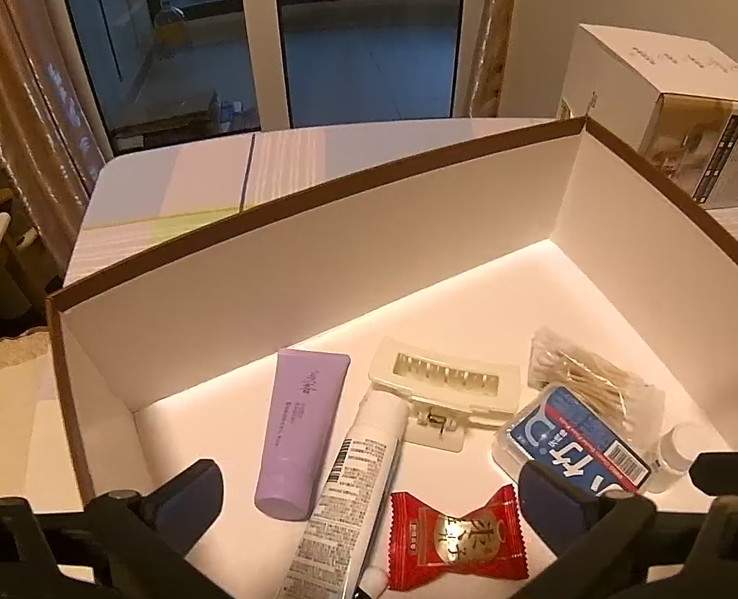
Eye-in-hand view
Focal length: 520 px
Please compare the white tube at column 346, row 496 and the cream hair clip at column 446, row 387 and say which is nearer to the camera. the white tube
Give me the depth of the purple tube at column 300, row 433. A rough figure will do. about 275 mm
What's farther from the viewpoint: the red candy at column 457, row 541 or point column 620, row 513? the red candy at column 457, row 541
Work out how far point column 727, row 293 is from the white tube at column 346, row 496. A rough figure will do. about 251 mm
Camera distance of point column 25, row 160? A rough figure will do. about 1114 mm
